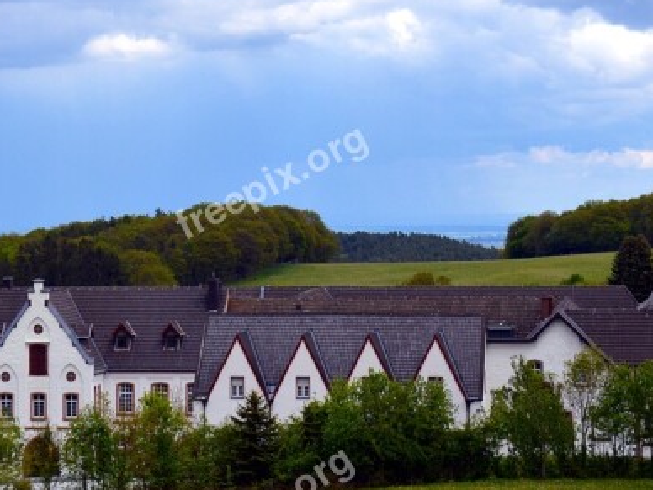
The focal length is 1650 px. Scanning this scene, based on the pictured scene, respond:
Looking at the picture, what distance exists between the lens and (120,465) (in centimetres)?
6024

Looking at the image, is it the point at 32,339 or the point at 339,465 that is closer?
the point at 339,465

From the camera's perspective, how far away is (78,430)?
6072cm

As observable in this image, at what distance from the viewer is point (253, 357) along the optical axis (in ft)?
252

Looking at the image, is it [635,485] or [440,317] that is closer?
[635,485]

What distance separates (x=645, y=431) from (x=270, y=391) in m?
17.8

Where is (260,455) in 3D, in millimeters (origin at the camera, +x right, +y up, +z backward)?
(-2596, -8214, -64337)

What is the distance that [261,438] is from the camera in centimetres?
6458

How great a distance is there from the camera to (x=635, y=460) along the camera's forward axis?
2681 inches

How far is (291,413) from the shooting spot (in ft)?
248

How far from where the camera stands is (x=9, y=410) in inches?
3125

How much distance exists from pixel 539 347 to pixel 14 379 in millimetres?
25333

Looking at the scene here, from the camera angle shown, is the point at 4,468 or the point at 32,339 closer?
the point at 4,468

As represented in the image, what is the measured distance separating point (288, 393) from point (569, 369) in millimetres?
13174

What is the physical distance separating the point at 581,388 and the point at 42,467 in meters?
22.9

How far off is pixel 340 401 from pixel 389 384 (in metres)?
2.16

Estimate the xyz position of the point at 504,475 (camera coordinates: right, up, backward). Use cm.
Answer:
(725, -942, -6747)

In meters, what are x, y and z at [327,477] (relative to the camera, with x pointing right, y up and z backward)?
(0.03, -9.12, -64.75)

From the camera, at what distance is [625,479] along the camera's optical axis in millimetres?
67151

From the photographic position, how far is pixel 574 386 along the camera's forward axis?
230ft

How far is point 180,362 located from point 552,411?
809 inches
